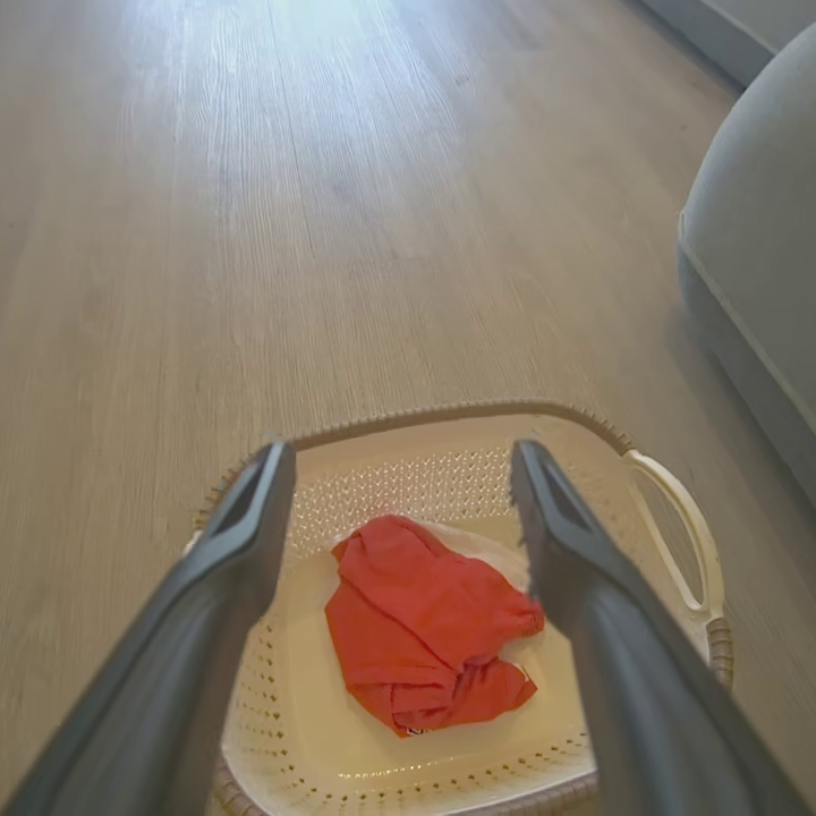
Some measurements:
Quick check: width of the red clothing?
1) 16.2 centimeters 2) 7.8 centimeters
1) 16.2 centimeters

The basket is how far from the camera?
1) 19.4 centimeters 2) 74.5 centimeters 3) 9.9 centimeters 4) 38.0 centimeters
4) 38.0 centimeters

